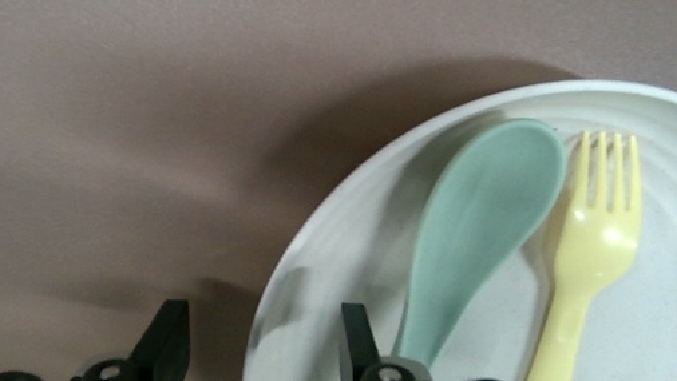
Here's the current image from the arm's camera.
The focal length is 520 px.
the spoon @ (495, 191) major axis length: 7 cm
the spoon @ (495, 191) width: 3 cm
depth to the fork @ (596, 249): 17 cm
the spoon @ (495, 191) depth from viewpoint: 16 cm
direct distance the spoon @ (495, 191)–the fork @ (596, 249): 5 cm
